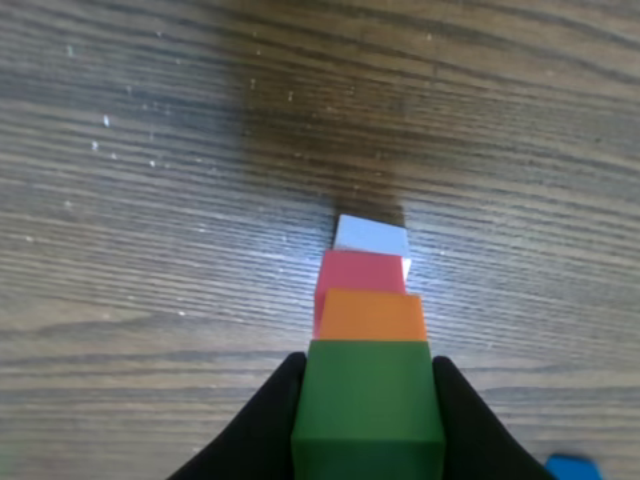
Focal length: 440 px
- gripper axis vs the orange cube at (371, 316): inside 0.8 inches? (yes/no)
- Yes.
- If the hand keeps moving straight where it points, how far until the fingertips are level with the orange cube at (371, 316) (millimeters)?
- Around 10 millimeters.
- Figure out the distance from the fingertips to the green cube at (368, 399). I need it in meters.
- Around 0.022 meters.
